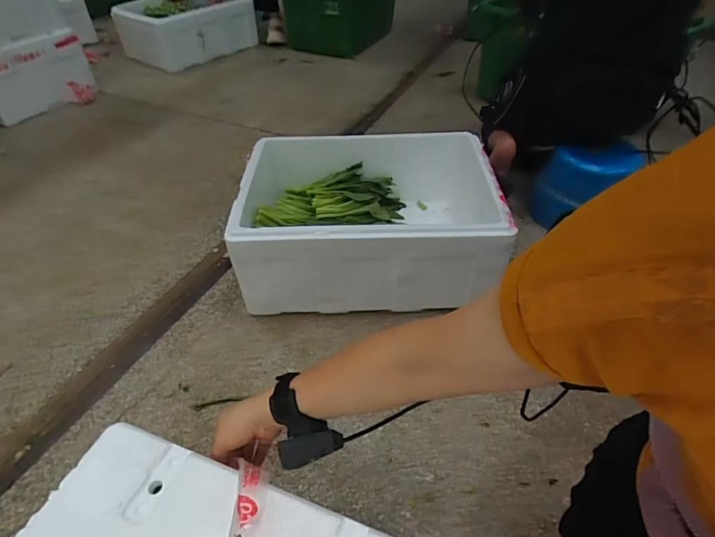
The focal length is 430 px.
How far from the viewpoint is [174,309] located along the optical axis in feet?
3.374

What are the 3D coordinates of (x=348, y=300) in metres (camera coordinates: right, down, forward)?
(-0.020, 0.071, 0.961)

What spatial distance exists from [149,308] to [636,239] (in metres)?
1.042

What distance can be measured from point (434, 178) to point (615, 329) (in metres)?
1.001

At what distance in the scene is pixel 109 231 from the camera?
4.027ft

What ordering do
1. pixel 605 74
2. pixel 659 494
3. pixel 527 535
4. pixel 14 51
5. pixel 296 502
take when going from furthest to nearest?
pixel 14 51 → pixel 605 74 → pixel 527 535 → pixel 296 502 → pixel 659 494

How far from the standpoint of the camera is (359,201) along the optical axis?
1.157 m

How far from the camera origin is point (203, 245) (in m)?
1.184

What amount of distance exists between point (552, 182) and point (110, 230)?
1.217 meters

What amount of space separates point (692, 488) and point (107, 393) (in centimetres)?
92.0

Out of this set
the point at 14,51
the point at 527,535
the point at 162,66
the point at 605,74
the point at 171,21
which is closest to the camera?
the point at 527,535

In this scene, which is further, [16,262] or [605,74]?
[605,74]

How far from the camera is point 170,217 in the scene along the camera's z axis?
49.26 inches

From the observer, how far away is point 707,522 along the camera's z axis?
31.6 centimetres

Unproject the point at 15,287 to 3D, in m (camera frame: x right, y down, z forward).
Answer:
(-0.848, 0.046, 1.072)

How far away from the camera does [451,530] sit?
2.238ft

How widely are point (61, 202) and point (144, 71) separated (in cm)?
120.0

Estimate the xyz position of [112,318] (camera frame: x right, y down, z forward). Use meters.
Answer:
(-0.565, 0.115, 0.999)

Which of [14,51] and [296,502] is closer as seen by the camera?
[296,502]

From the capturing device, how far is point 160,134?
1683 millimetres

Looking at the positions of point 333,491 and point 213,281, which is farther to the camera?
point 213,281

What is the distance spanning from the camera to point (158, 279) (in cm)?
109.7

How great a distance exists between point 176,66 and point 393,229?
208.9cm
